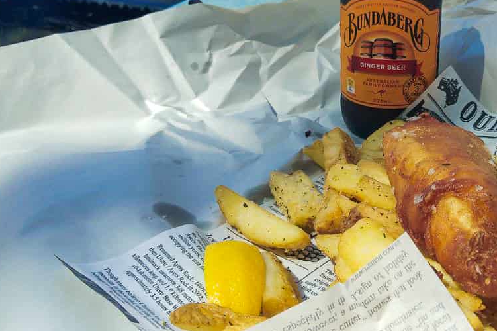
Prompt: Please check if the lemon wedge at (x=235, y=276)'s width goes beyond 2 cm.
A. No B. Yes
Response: B.

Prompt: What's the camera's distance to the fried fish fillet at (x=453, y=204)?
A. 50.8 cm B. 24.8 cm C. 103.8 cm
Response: A.

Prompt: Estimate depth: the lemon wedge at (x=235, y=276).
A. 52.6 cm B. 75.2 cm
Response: A.

